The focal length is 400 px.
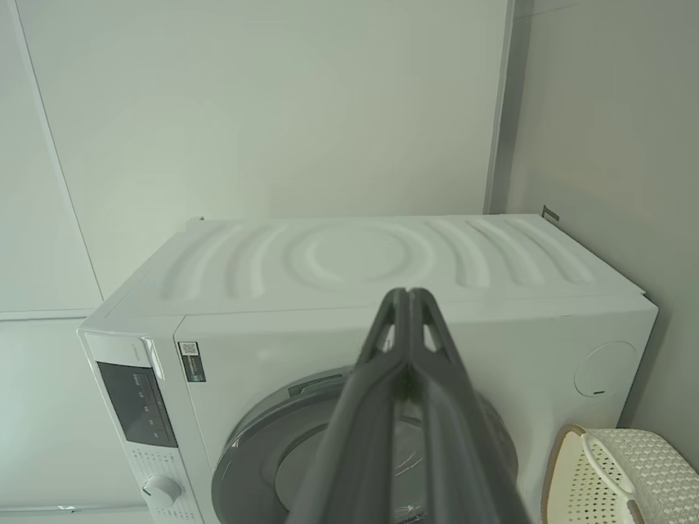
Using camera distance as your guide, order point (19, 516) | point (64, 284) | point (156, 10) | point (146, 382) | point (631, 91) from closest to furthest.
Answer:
1. point (146, 382)
2. point (631, 91)
3. point (156, 10)
4. point (64, 284)
5. point (19, 516)

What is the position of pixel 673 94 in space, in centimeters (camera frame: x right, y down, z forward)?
(47.1, -24.8, 54.4)

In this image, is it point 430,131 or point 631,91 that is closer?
point 631,91

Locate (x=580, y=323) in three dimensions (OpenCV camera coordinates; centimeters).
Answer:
(33.1, 8.7, 53.4)

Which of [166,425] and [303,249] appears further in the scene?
[303,249]

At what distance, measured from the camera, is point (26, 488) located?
145.1 cm

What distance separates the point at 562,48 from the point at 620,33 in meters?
0.197

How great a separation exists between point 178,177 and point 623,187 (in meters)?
1.012

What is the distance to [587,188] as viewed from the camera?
0.741m

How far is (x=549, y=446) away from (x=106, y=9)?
1276 mm

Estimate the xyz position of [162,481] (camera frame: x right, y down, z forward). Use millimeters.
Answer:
(-283, 332, 602)

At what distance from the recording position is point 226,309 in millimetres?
573

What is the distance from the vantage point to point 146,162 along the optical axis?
3.550ft

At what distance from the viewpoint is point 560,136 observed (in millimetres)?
845

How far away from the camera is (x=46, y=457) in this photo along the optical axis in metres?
1.405

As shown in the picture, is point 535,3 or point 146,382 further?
point 535,3

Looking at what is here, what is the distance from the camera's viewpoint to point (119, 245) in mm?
1152

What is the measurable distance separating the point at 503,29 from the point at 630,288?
0.760 meters

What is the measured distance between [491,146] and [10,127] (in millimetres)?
1249

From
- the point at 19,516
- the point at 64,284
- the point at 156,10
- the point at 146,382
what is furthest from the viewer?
the point at 19,516

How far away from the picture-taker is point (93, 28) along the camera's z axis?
0.977 metres

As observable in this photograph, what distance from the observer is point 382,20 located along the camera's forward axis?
0.980 meters

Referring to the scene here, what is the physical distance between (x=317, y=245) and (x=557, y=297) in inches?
16.65
